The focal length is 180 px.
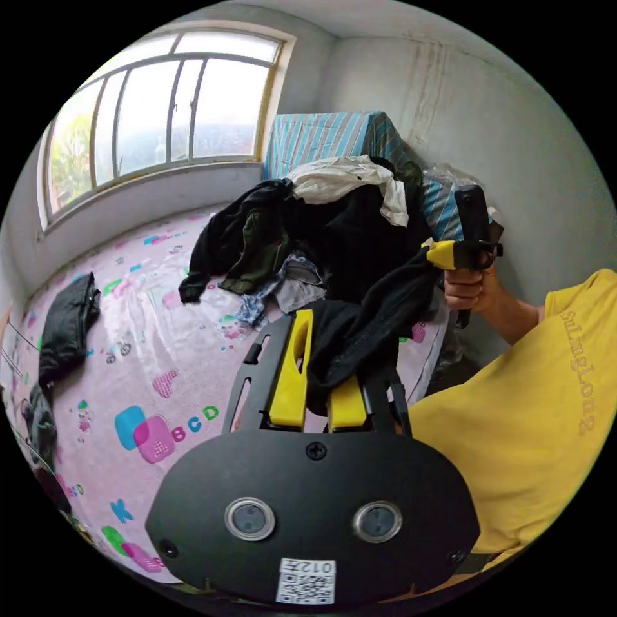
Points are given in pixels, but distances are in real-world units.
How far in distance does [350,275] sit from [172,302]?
84.6cm

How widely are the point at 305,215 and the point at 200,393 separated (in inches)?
32.84

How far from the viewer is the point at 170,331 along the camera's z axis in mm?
613

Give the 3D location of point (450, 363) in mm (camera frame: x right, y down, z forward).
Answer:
(1444, 553, 1453)

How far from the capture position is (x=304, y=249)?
827mm

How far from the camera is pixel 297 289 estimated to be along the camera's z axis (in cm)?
79.9

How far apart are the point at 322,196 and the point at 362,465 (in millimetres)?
924

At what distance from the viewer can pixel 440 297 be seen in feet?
3.581

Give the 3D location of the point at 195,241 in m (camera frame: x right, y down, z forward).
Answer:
(-0.814, -0.488, 1.114)

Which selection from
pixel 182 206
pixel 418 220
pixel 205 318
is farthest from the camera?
pixel 182 206

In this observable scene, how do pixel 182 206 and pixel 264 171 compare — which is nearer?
pixel 182 206

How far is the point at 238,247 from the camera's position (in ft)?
2.811

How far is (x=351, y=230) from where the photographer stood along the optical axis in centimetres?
71.6

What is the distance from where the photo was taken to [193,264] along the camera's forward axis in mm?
835

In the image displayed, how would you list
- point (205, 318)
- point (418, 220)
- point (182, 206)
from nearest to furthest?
point (205, 318) → point (418, 220) → point (182, 206)

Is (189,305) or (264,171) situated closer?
(189,305)

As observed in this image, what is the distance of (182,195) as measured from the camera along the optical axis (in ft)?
4.612

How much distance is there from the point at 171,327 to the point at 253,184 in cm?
201.7

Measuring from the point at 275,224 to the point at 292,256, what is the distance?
178 millimetres

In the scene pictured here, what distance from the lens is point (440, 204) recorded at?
3.121ft

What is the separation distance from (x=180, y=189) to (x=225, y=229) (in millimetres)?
1321

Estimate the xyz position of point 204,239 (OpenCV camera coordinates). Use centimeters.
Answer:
(-54.4, -36.4, 82.5)

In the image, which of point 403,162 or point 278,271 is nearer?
point 278,271
